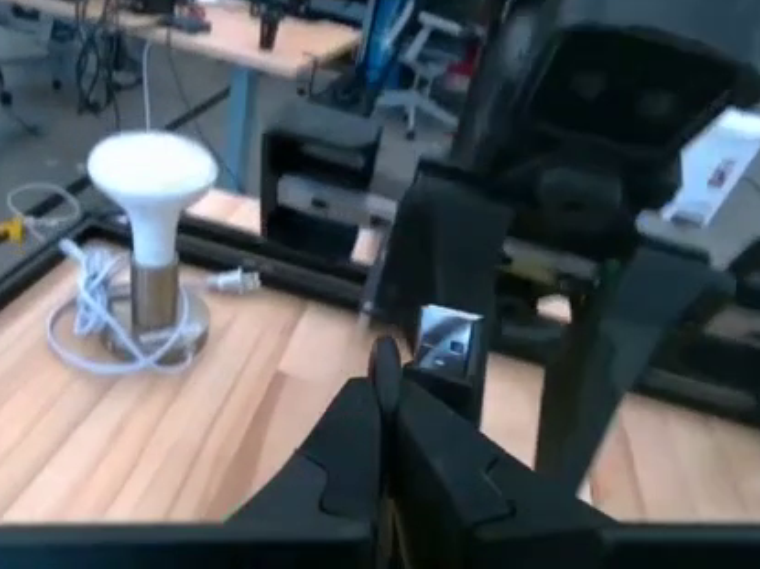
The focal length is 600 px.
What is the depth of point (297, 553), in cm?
3.5
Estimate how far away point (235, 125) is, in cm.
207.9
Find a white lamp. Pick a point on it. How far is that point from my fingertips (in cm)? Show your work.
Where the fingertips would meet: pixel (385, 410), depth ~ 11.0 cm
White lamp: pixel (152, 172), depth ~ 43.1 cm
Forward = object depth - fingertip depth = 43.1 - 11.0 = 32.1 cm
Right of the fingertips ~ -14.0 cm
Down from the fingertips ~ -11.7 cm
Distance = sqrt(forward**2 + right**2 + down**2) = sqrt(32.1**2 + (-14.0)**2 + (-11.7)**2) = 36.9 cm
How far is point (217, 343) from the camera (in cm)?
54.0
